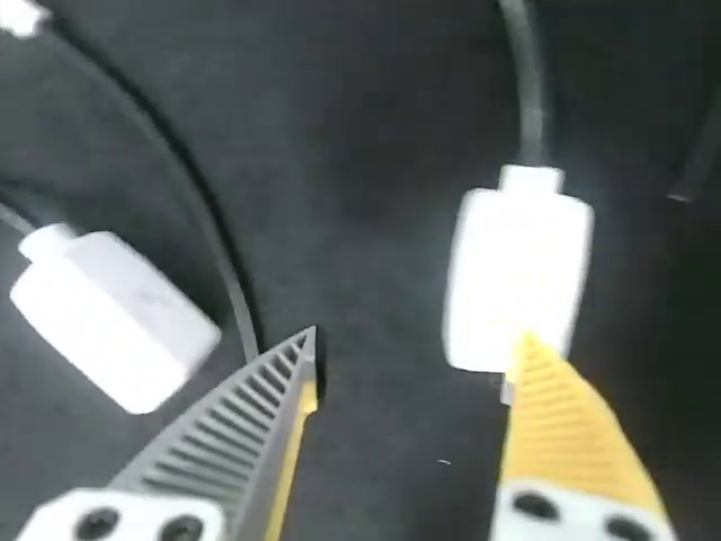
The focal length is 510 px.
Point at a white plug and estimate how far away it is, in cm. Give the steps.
Location: (94, 298)
Opposite edges: (28, 236), (184, 381)
Size in pixels = √((184 − 28)² + (381 − 236)²) = 213 px
Physical size ≈ 5.6 cm
Distance = focal length × physical size / size in pixels = 510 × 5.6 / 213 = 13.4 cm
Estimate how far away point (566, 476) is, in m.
0.080
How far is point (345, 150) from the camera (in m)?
0.141
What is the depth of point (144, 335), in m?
0.134
